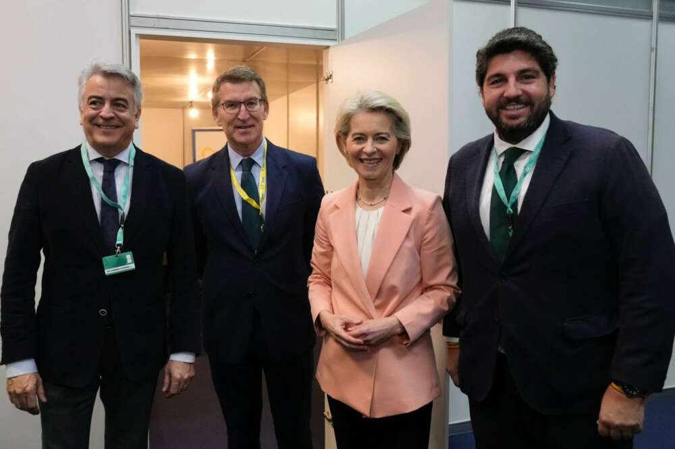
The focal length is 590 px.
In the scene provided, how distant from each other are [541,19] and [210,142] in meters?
8.18

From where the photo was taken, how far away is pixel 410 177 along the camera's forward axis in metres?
2.81

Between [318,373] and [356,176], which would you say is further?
[356,176]

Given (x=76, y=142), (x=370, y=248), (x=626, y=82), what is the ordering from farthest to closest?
(x=626, y=82) → (x=76, y=142) → (x=370, y=248)

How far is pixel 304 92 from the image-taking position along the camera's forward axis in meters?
8.08

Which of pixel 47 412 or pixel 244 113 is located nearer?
pixel 47 412

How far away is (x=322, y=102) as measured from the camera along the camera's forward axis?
727cm

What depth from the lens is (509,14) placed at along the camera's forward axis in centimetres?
378

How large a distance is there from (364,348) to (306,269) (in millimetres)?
625

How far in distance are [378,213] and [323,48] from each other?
1.90 metres

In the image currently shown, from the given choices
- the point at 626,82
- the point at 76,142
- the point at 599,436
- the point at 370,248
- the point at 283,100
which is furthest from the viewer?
the point at 283,100

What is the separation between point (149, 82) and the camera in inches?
322

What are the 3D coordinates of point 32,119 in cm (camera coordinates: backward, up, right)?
(-312, 55, -160)

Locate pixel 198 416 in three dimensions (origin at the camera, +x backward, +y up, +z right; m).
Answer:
(-4.06, -1.31, -0.95)

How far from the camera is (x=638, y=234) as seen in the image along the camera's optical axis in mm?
1573

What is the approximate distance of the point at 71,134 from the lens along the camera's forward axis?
317cm

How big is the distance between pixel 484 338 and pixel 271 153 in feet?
3.81

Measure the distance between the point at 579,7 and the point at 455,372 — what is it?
2914 mm

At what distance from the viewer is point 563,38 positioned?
12.8ft

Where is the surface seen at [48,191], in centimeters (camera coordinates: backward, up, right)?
(-193, 11, -94)

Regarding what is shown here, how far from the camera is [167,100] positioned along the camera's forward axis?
1033 cm

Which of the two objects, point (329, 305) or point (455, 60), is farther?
point (455, 60)

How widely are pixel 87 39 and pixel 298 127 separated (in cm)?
520
